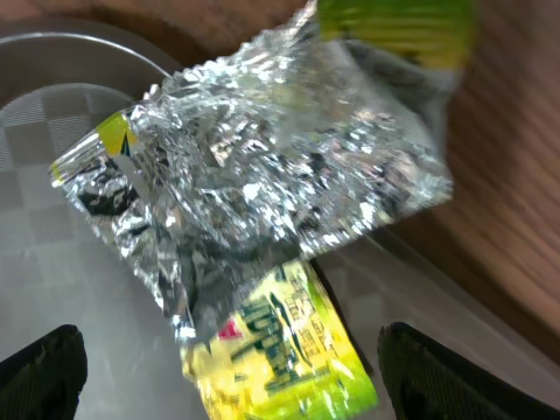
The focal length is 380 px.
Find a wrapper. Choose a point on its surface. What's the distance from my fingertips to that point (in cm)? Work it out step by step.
Where the fingertips would meet: at (226, 345), depth ≈ 9.5 cm
Wrapper: at (268, 156), depth ≈ 8.9 cm
Ahead = object depth - fingertip depth = 8.9 - 9.5 = -0.6 cm
Right of the fingertips ≈ 1.0 cm
Down from the fingertips ≈ -4.6 cm
Straight-line distance = √(ahead² + right² + down²) = √((-0.6)² + 1.0² + (-4.6)²) = 4.7 cm
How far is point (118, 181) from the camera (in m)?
0.093
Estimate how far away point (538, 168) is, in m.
0.137
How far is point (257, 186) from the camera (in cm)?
9.2
